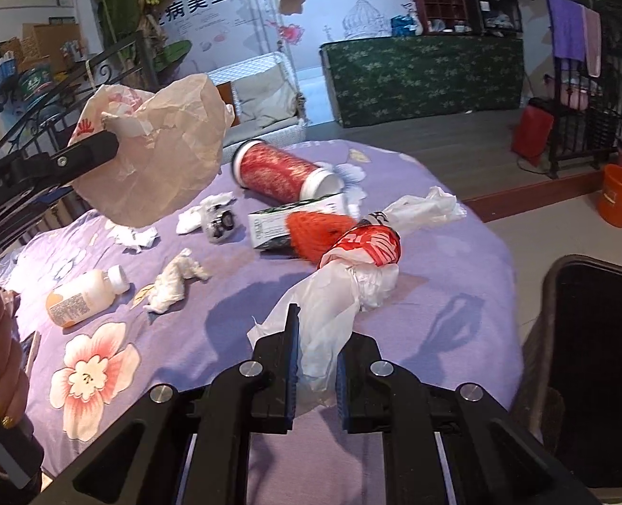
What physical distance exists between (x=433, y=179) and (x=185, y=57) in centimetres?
272.9

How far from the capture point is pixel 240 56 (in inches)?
84.55

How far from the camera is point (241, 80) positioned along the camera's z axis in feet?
5.498

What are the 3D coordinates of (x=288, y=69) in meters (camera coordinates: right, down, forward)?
(-0.145, -1.140, 1.563)

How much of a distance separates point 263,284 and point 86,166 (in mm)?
223

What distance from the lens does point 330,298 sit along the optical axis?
0.111m

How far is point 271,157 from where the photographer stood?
0.420 m

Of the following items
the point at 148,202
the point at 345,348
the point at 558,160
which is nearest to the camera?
the point at 345,348

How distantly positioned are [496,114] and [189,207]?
8.656ft

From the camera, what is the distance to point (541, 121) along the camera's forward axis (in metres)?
1.117

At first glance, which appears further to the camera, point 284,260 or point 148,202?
point 284,260

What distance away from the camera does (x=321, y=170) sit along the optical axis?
0.388 metres

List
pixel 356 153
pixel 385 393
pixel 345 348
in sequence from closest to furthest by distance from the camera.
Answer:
pixel 385 393, pixel 345 348, pixel 356 153

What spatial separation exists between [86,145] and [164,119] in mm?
52

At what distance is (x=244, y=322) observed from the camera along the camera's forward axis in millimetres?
272

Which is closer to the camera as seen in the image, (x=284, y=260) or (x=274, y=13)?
(x=284, y=260)

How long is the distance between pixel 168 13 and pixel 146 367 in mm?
2985

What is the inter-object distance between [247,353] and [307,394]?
155 mm

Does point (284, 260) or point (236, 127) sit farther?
point (236, 127)

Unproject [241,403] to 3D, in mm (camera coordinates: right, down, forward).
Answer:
(-17, 37, 64)

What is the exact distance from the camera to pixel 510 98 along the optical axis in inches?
79.26

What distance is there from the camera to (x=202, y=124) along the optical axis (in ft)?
0.535

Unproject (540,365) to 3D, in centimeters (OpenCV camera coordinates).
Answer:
(20.8, 10.6, 19.1)
